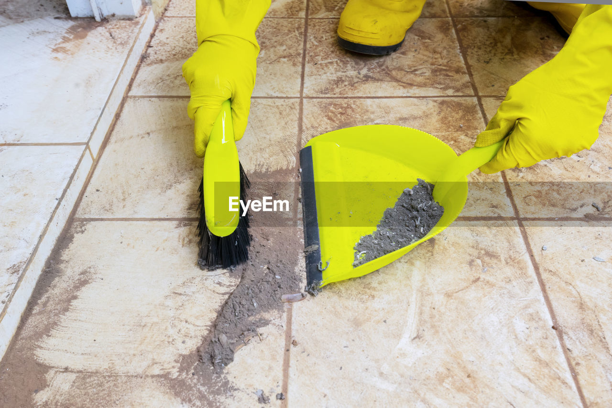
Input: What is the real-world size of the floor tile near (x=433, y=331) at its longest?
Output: 322 millimeters
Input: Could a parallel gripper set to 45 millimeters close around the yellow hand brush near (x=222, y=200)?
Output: nope
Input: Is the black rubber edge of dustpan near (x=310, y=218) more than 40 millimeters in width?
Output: nope
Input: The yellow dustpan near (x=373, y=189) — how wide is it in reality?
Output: 202 millimeters
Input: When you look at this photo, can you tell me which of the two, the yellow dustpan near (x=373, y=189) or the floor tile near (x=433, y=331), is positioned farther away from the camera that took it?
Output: the yellow dustpan
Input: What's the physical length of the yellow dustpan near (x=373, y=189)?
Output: 314 millimeters
